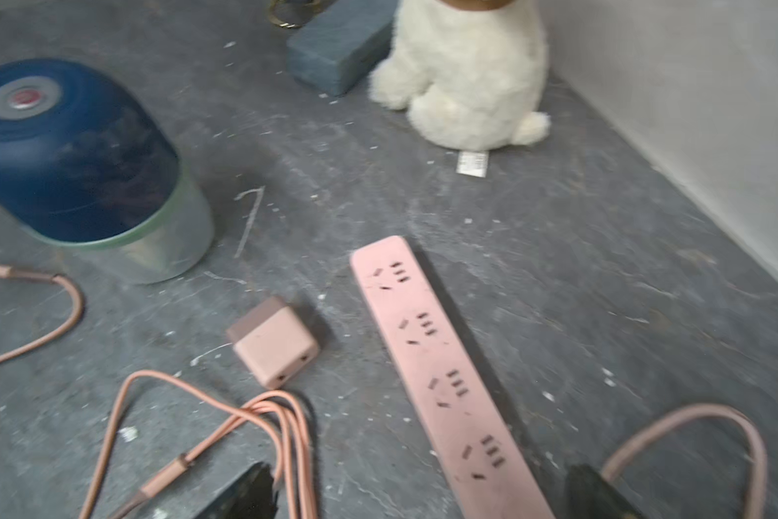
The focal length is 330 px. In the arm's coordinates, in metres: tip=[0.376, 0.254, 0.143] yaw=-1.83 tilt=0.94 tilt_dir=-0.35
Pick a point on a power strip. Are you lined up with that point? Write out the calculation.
Power strip: pixel (508, 513)
Where the gripper would land, going straight down: (399, 473)
Error right in the picture ≈ 0.063 m
Error up in the picture ≈ -0.019 m
Picture right, in the arm's axes = (cos(yaw), sin(yaw)) = (cos(-1.83), sin(-1.83)) = (-0.256, -0.967)
Picture up, in the arm's axes = (-sin(yaw), cos(yaw)) = (0.967, -0.256)
Move = error right × picture right + error up × picture up = 0.063 × (-0.256, -0.967) + (-0.019) × (0.967, -0.256) = (-0.035, -0.056) m
Target = tip + move = (0.376, 0.254) + (-0.035, -0.056) = (0.341, 0.198) m
Length of the move = √((-0.035)² + (-0.056)²) = 0.066 m
Lined up (within 0.02 m)? 0.066 ≥ 0.02, so no
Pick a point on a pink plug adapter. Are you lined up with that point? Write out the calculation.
Pink plug adapter: pixel (274, 344)
Where the gripper would land, going straight down: (399, 473)
Error right in the picture ≈ -0.087 m
Error up in the picture ≈ 0.069 m
Picture right, in the arm's axes = (cos(yaw), sin(yaw)) = (cos(-1.83), sin(-1.83)) = (-0.256, -0.967)
Picture up, in the arm's axes = (-sin(yaw), cos(yaw)) = (0.967, -0.256)
Move = error right × picture right + error up × picture up = -0.087 × (-0.256, -0.967) + 0.069 × (0.967, -0.256) = (0.089, 0.066) m
Target = tip + move = (0.376, 0.254) + (0.089, 0.066) = (0.465, 0.320) m
Length of the move = √(0.089² + 0.066²) = 0.111 m
Lined up (within 0.02 m)? 0.111 ≥ 0.02, so no
